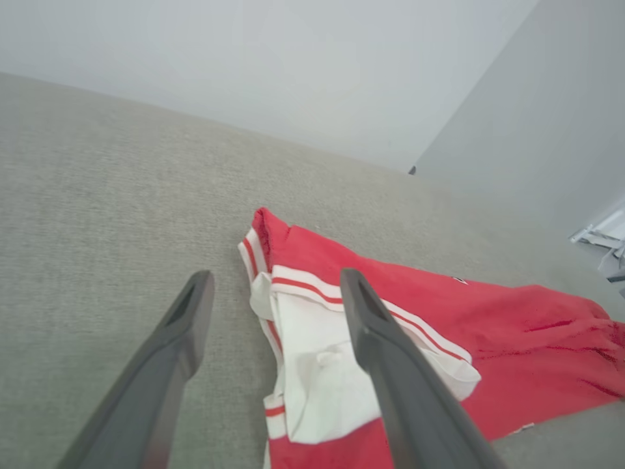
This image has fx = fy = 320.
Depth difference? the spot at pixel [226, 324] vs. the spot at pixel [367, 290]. About 98 millimetres.
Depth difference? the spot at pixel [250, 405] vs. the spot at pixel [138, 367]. About 104 millimetres.
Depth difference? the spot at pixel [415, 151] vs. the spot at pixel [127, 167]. About 545 millimetres.
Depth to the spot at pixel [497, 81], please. About 668 millimetres.
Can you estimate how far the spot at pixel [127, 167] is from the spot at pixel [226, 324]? About 156 millimetres.
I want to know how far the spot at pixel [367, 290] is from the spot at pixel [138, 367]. About 60 millimetres.
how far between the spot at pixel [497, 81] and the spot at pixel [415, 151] About 211 millimetres.
